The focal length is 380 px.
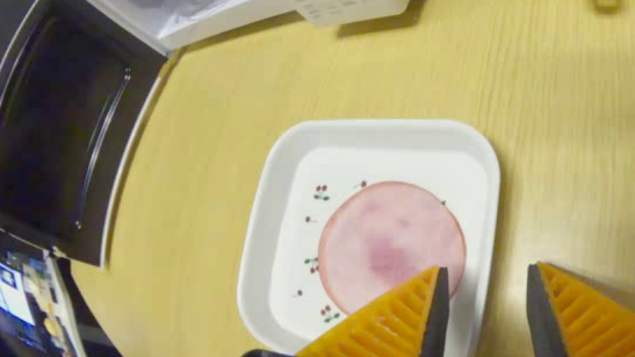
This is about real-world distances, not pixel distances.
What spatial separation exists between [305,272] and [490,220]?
116mm

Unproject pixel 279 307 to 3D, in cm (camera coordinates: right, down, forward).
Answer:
(-3.0, 8.9, 22.1)

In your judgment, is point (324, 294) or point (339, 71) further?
point (339, 71)

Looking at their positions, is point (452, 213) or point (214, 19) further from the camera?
point (214, 19)

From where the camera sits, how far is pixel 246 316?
214 mm

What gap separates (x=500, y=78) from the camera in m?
0.17

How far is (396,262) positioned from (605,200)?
0.10 metres

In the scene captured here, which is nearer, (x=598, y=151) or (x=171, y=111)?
(x=598, y=151)

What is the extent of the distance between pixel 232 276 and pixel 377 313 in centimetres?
17.6

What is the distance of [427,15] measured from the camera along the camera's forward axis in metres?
0.22

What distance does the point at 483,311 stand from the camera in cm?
14.5

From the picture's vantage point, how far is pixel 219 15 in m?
0.36

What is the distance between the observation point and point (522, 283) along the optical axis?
136 mm

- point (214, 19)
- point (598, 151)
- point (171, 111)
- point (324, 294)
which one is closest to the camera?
point (598, 151)

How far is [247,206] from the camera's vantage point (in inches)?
10.83

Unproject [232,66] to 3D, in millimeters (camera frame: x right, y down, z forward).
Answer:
(-96, -123, 368)

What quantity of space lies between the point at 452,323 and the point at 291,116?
19.1cm

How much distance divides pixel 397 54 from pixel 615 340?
0.708 feet

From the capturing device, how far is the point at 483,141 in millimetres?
149

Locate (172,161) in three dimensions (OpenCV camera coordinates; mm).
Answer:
(-164, -15, 389)

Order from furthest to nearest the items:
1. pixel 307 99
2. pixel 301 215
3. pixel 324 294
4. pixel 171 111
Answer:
pixel 171 111
pixel 307 99
pixel 301 215
pixel 324 294

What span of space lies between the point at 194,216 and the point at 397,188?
0.694 ft

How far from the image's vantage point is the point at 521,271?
138 millimetres
